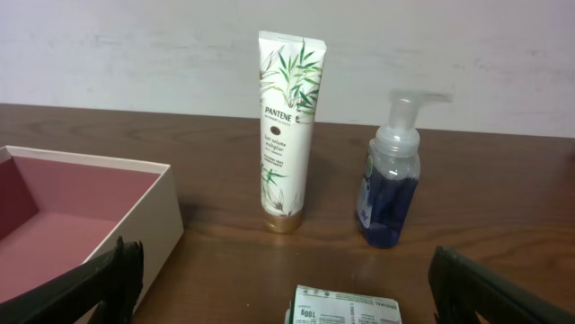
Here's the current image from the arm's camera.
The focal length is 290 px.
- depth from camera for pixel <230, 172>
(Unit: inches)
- ~17.4in.
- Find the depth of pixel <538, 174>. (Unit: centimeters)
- ~46.9cm.
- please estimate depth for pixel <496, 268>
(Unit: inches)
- ~12.0in.
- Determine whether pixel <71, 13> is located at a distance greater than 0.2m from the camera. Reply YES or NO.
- YES.
